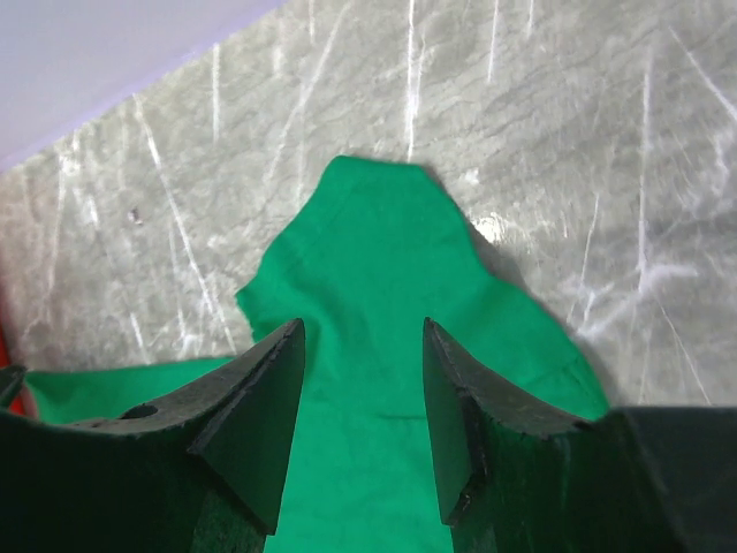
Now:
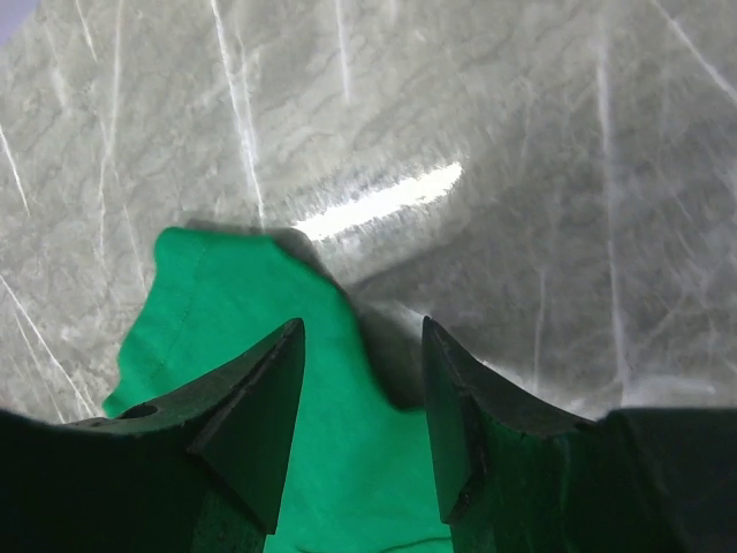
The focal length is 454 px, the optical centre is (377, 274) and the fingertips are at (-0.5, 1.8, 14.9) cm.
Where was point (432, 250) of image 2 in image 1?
[527, 179]
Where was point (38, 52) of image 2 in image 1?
[268, 35]
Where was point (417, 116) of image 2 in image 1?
[532, 95]
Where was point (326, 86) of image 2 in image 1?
[476, 72]
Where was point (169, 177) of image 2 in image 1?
[345, 124]
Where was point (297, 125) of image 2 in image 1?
[451, 94]
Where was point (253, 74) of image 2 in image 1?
[427, 61]
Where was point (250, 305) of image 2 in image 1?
[386, 214]
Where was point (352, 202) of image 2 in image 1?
[478, 145]
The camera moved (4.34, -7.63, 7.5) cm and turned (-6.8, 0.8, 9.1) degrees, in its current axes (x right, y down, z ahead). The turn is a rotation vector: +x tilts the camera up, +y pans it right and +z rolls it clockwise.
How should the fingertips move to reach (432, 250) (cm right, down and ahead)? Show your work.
Same point in image 1: (527, 179)
Lens distortion: small
Corrected for the turn = (527, 179) rotated by (6.8, -0.8, -9.1) degrees = (503, 99)
Shift in y = 99 - 250 = -151 px
Pixels from centre = 99 - 274 = -175 px
Depth = (focal length × move down - pixels from centre × move ahead) / shift = (454 × (-7.63) - (-175) × 7.5) / (-151) = (-3464.02 - (-1312.5)) / (-151) = -2151.52 / (-151) = 14.2 cm
Right of the camera = (x - centre x) × depth / focal length = (432 - 377) × 14.2 / 454 = 1.7 cm
Down from the camera = (y - centre y) × depth / focal length = (250 - 274) × 14.2 / 454 = -0.8 cm
From the fingertips = (right, down, depth) - fingertips = (1.7, -0.8, 14.2) - (-0.5, 1.8, 14.9) = (2.2, -2.6, -0.7) cm
Between the fingers? no
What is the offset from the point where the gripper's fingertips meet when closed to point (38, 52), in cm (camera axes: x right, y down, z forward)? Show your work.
Same point in image 1: (268, 35)
Lens distortion: small
Corrected for the turn = (268, 35) rotated by (6.8, -0.8, -9.1) degrees = (209, -17)
Shift in x = 209 - 38 = 171 px
Pixels from centre = 209 - 377 = -168 px
Depth = (focal length × move right - pixels from centre × move ahead) / shift = (454 × 4.34 - (-168) × 7.5) / 171 = (1970.36 - (-1260)) / 171 = 3230.36 / 171 = 18.9 cm
Right of the camera ≈ -14.3 cm
Down from the camera ≈ -9.4 cm
From the fingertips = (right, down, depth) - fingertips = (-14.3, -9.4, 18.9) - (-0.5, 1.8, 14.9) = (-13.8, -11.2, 4.0) cm
Between the fingers? no
